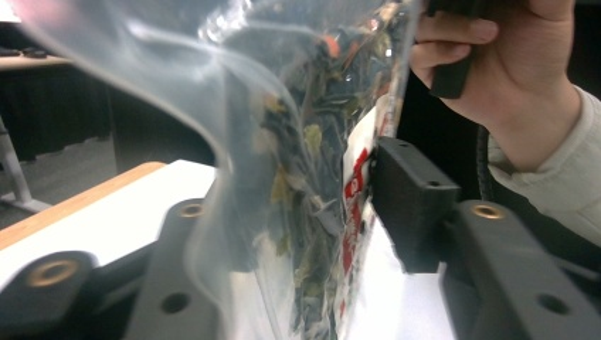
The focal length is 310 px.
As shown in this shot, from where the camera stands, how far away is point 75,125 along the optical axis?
2177mm

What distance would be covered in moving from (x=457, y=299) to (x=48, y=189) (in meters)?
2.180

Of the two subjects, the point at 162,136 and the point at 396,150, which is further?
the point at 162,136

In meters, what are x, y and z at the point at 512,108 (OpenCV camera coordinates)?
(0.165, -0.048, 0.238)

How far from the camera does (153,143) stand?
1440mm

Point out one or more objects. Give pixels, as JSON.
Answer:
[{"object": "bag", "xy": [298, 176]}]

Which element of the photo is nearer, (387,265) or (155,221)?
(387,265)

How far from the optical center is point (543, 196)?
0.874 feet

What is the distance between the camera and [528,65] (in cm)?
21.4

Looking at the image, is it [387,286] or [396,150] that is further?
[387,286]

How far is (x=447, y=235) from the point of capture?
0.255ft

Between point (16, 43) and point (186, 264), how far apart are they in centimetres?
222.6

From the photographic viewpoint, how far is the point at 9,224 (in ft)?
4.612

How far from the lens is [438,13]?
0.685 ft

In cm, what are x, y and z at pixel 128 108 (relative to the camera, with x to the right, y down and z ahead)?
(-75.5, -27.2, 134.1)

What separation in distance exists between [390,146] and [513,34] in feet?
0.583

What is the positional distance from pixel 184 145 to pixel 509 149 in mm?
1431

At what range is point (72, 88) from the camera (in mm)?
2110
